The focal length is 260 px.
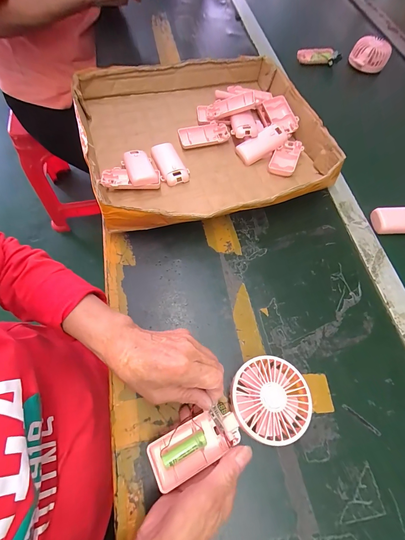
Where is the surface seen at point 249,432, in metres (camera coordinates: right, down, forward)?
(0.048, 0.168, 0.269)

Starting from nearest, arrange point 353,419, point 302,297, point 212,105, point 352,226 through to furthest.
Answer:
point 353,419
point 302,297
point 352,226
point 212,105

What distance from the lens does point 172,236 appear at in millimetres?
410

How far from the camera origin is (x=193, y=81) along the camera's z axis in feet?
1.79

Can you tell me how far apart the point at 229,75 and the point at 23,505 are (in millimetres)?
719

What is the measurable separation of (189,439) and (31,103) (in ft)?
2.82

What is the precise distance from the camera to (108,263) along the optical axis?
1.276 feet

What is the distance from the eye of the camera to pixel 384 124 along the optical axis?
68.2 centimetres

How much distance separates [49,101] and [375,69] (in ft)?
2.69

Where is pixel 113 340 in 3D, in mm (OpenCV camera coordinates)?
(-90, 71, 264)

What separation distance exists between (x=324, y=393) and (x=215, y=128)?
48.0 cm

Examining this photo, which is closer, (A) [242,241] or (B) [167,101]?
(A) [242,241]

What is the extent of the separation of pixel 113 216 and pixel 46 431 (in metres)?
0.26

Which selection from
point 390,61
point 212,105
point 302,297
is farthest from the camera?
point 390,61

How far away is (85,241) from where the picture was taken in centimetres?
121.7

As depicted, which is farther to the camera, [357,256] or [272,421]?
[357,256]

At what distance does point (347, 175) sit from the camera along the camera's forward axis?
2.227 ft

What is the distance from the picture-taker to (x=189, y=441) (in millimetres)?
279

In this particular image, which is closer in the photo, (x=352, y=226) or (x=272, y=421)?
(x=272, y=421)

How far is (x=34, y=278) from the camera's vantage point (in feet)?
0.95

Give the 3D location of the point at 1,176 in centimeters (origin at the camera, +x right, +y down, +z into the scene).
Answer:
(-105.2, -48.9, 136.0)

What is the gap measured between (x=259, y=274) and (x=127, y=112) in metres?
0.41

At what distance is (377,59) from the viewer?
60.9cm
